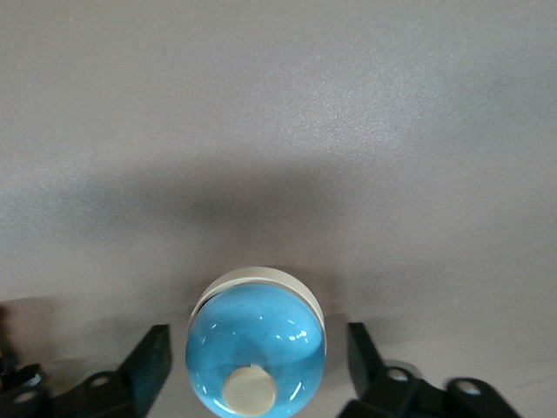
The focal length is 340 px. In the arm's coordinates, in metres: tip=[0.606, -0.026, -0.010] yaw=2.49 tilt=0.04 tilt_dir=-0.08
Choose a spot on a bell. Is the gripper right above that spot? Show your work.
Bell: pixel (257, 342)
Spot straight below the gripper: (258, 333)
Gap right in the picture ≈ 0.003 m
Gap up in the picture ≈ 0.017 m, after correcting for the viewing angle (in raw pixels, the point is below the landing spot)
Picture right, in the arm's axes = (cos(yaw), sin(yaw)) = (cos(2.49), sin(2.49)) = (-0.795, 0.606)
Picture up, in the arm's axes = (-sin(yaw), cos(yaw)) = (-0.606, -0.795)
Move = gap right × picture right + gap up × picture up = 0.003 × (-0.795, 0.606) + 0.017 × (-0.606, -0.795) = (-0.013, -0.012) m
Goal = tip + move = (0.606, -0.026) + (-0.013, -0.012) = (0.593, -0.038) m
Distance to move = √((-0.013)² + (-0.012)²) = 0.018 m
Lined up (within 0.02 m)? 0.018 < 0.02, so yes
